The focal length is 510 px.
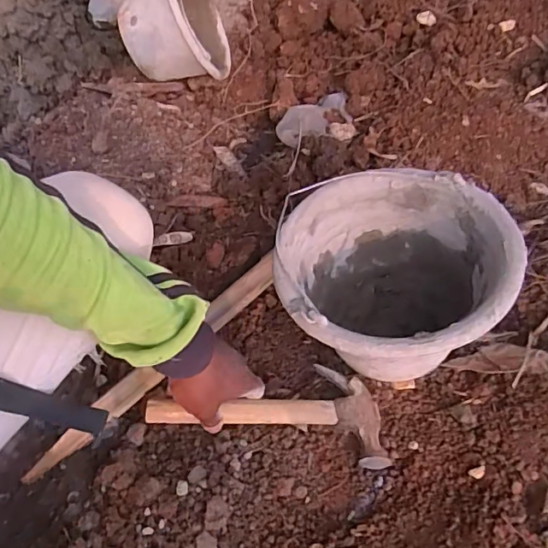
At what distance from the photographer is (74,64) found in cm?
117.5

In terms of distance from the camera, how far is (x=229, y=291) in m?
0.684

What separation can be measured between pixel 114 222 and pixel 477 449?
0.432m

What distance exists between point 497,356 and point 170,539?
1.351 feet

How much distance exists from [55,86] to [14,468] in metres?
0.857

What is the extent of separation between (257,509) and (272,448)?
2.75 inches

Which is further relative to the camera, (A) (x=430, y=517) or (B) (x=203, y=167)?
(B) (x=203, y=167)

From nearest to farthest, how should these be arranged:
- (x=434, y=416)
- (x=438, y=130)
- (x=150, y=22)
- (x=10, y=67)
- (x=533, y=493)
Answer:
(x=533, y=493), (x=434, y=416), (x=438, y=130), (x=150, y=22), (x=10, y=67)

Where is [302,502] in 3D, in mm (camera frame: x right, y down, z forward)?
(30, 239, 532)

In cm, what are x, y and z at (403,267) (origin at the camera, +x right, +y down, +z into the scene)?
(17.3, -0.9, 67.6)

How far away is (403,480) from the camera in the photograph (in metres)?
0.541

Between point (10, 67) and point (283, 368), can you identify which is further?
point (10, 67)

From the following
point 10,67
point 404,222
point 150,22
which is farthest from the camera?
point 10,67

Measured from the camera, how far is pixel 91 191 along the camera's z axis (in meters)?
0.450

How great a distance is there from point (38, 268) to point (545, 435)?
0.511 meters

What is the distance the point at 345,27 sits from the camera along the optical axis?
1.169 metres

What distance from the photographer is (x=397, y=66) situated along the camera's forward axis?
102.6 cm

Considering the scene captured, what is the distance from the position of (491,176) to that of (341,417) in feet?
1.628

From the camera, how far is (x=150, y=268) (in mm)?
446

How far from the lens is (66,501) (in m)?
0.537

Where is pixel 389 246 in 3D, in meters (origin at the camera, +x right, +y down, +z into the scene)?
(0.154, -0.036, 0.678)

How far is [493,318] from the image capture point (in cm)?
46.5

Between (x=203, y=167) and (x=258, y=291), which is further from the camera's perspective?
(x=203, y=167)
